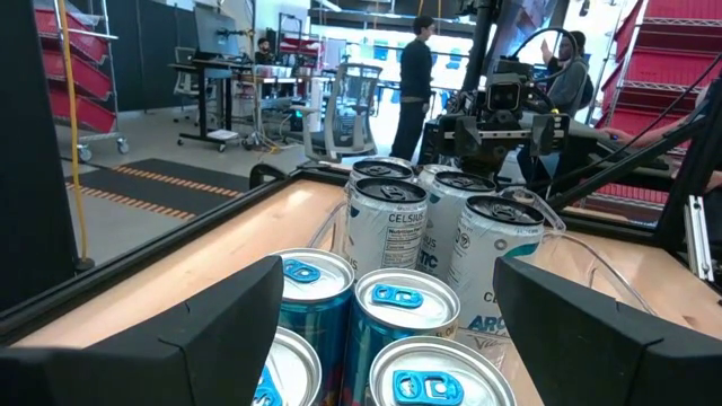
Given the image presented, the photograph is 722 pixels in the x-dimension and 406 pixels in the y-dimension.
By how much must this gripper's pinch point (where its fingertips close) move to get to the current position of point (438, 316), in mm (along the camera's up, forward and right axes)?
(-33, 63, 25)

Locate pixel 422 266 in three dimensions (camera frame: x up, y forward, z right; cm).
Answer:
(-5.5, 33.9, 5.4)

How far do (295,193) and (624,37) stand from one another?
2.804m

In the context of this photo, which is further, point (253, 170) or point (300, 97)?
point (300, 97)

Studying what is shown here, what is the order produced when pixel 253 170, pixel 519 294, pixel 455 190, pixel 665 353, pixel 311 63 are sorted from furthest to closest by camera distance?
1. pixel 311 63
2. pixel 253 170
3. pixel 455 190
4. pixel 519 294
5. pixel 665 353

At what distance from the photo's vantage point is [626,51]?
2409 millimetres

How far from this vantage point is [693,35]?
7.328ft

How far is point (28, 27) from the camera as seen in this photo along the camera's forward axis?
45.70 inches

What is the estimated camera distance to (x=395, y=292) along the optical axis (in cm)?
18.2

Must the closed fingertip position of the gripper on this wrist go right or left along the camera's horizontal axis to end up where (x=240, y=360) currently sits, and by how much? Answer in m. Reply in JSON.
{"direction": "left", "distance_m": 0.037}

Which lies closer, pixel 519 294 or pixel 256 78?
pixel 519 294

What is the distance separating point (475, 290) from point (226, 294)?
0.676 feet

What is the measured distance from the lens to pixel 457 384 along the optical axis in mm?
133

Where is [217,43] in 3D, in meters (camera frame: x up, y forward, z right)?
(1.978, 4.388, -1.776)

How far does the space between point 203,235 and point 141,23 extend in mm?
5292

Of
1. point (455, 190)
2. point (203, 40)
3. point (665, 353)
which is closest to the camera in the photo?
point (665, 353)

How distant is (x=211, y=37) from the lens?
4.327 metres

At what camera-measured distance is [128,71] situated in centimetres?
450.6

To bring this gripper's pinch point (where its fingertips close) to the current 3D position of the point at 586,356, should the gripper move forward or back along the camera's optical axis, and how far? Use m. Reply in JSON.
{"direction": "back", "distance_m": 0.037}

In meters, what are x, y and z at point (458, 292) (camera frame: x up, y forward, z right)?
(-0.061, 0.261, 0.067)

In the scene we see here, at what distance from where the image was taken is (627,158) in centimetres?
68.3

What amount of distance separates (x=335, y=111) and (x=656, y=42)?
221.3 centimetres

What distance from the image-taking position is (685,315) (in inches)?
18.15

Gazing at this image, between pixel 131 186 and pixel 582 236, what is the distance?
336.6cm

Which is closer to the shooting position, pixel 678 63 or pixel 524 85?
pixel 524 85

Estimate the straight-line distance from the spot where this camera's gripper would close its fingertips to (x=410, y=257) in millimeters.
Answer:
157

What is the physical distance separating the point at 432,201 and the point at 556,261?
36.2 cm
